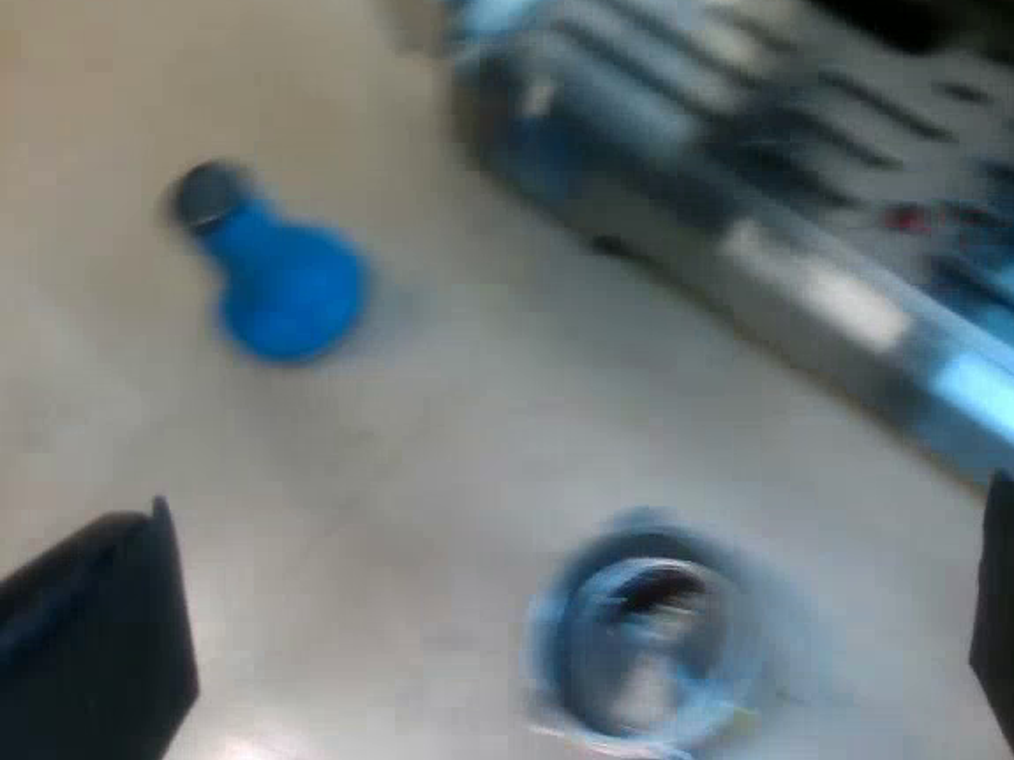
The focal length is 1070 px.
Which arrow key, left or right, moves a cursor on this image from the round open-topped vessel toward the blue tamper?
left
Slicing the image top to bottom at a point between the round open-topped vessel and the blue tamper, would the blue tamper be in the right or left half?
left
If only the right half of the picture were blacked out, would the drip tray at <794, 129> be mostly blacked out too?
yes
